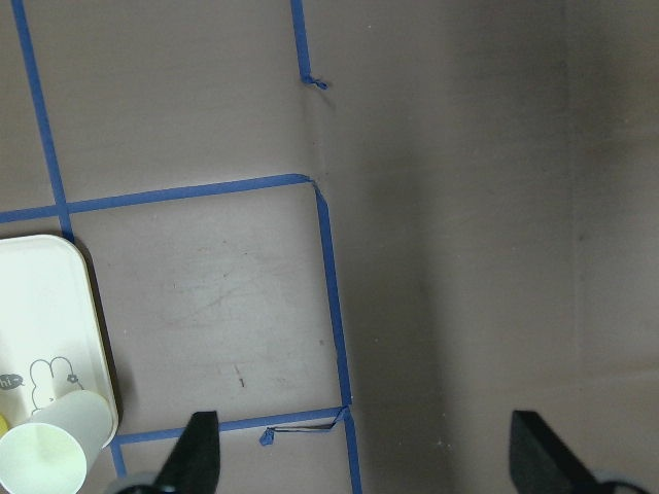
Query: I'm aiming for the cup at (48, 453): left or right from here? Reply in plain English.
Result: Left.
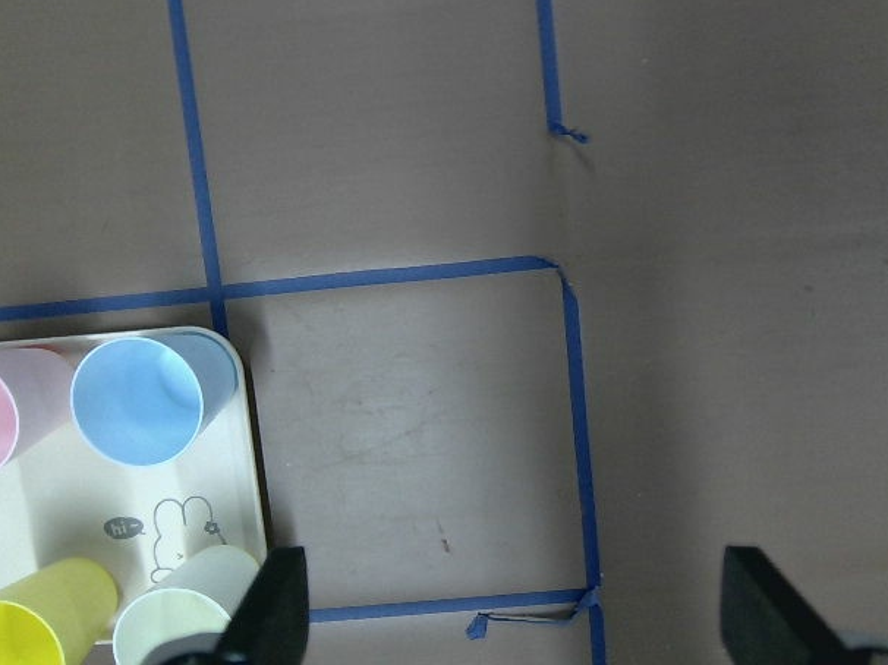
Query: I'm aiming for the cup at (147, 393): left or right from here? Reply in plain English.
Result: Left.
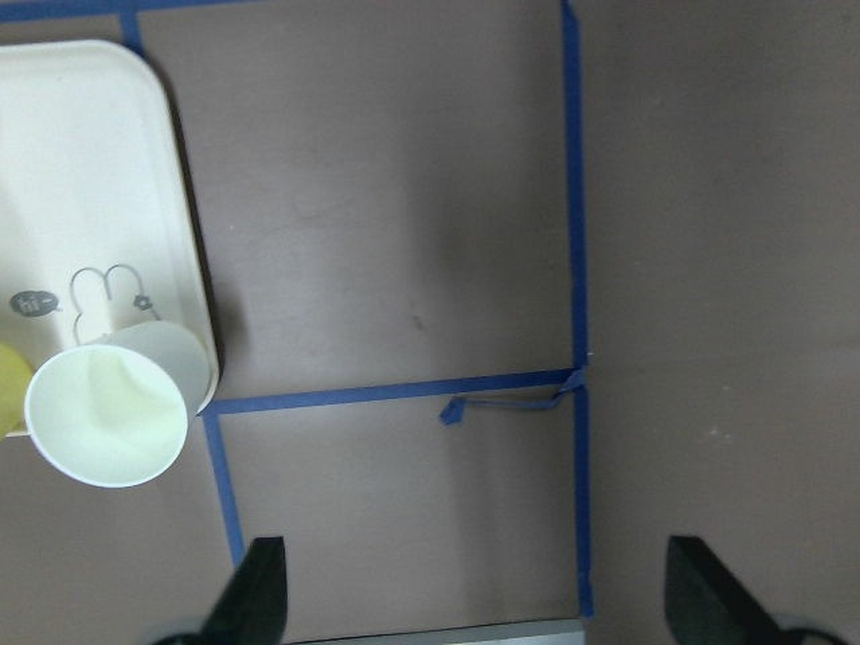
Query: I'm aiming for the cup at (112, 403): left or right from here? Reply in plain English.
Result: Left.
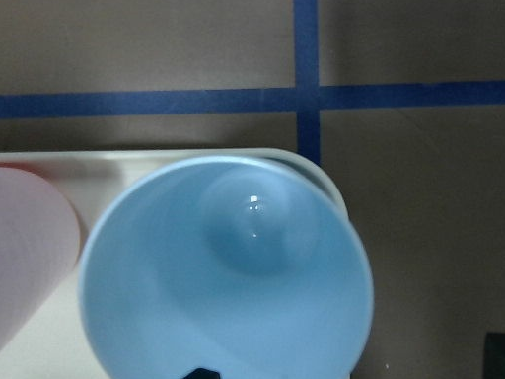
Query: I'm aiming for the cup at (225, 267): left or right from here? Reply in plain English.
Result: Left.
